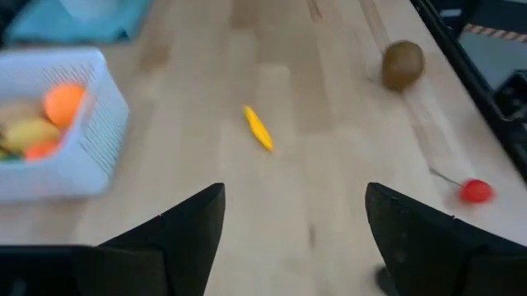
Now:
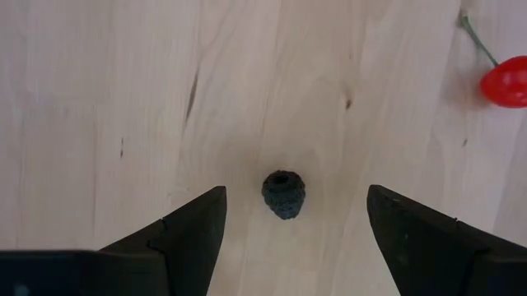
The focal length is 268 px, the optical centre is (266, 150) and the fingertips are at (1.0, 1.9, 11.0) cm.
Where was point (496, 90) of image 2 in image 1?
[468, 195]
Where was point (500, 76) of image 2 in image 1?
[466, 190]
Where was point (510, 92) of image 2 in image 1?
[474, 195]
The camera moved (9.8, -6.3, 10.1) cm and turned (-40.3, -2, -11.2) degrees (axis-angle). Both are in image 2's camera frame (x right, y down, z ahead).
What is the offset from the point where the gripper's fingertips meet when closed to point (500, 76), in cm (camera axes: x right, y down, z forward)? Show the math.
Same point in image 1: (466, 190)
Lens distortion: too large to triangulate
Depth ≈ 13.0 cm
Right of the camera = (x − centre x) × depth / focal length = (500 − 266) × 13.0 / 268 = 11.4 cm
Down from the camera = (y − centre y) × depth / focal length = (76 − 150) × 13.0 / 268 = -3.6 cm
Offset = (right, down, depth) − fingertips = (11.4, -3.6, 13.0) − (1.0, 1.9, 11.0) = (10.4, -5.5, 2.0) cm
Between the fingers? no
